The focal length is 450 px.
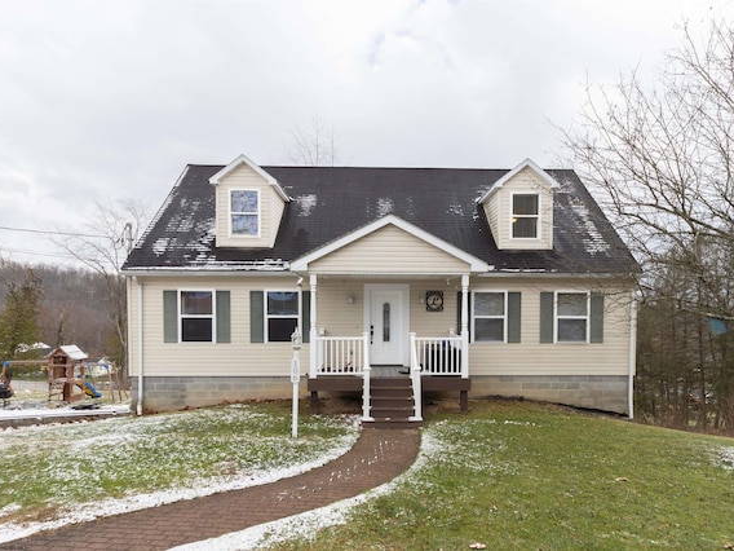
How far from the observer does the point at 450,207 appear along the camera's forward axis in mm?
13664

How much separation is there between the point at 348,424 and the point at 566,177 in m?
10.9

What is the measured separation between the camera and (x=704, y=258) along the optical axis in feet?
23.5

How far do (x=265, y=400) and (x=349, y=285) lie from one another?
363 centimetres

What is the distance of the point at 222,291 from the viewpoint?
38.0 feet

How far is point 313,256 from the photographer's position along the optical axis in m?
10.1

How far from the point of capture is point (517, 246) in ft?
39.6

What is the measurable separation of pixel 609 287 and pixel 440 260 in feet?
12.5

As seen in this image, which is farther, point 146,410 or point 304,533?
point 146,410

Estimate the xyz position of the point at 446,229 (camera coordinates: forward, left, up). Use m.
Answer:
(12.78, -2.29, 1.32)

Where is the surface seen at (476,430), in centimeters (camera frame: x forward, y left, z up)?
(855, -211, -298)

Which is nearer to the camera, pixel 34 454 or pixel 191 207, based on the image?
pixel 34 454

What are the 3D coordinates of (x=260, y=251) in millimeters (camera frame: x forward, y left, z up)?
(11993, 2819, 635)

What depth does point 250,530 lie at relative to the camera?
4.63 metres

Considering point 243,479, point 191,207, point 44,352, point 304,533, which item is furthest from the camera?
point 44,352

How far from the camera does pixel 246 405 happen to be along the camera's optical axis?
1109 centimetres

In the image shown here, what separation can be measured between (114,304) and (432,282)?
2289 centimetres

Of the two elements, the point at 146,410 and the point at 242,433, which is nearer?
the point at 242,433

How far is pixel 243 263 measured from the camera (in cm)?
1151

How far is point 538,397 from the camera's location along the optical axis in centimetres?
1153

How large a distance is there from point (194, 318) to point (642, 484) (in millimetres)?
10082

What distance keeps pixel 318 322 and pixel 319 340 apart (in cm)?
128

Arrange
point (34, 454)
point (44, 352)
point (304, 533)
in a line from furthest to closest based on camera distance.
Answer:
point (44, 352) → point (34, 454) → point (304, 533)
